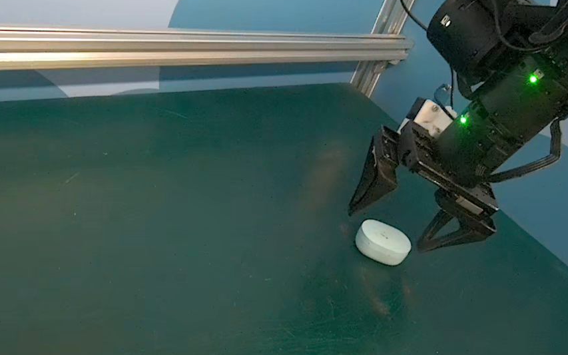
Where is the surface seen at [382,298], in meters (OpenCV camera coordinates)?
(0.098, 0.116, 0.444)

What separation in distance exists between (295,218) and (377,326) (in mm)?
137

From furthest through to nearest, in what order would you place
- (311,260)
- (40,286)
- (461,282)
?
(461,282), (311,260), (40,286)

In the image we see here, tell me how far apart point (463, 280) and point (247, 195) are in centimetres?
26.2

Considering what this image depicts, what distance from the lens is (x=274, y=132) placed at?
60.6 cm

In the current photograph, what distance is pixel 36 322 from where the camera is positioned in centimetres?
30.7

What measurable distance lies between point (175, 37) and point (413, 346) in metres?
0.41

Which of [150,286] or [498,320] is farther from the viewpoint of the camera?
[498,320]

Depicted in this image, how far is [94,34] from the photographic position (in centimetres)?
47.8

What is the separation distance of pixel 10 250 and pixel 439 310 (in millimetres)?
404

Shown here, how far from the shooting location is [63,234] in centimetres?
37.1

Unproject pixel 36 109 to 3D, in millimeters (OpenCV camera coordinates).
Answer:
(-267, -66, 480)

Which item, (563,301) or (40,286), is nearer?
(40,286)

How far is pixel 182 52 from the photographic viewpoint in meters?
0.54

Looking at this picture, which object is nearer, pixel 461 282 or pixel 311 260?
pixel 311 260

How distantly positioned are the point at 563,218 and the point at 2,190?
2.228 feet

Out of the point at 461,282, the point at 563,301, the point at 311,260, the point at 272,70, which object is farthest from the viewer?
the point at 272,70

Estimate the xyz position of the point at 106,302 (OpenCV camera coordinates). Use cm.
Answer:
(-14.0, 9.3, 33.8)

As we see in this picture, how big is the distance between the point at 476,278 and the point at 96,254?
16.31 inches

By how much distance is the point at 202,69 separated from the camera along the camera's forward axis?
61.2 centimetres

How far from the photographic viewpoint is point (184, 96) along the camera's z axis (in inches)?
23.50

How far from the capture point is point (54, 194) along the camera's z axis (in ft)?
1.31

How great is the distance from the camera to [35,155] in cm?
43.0
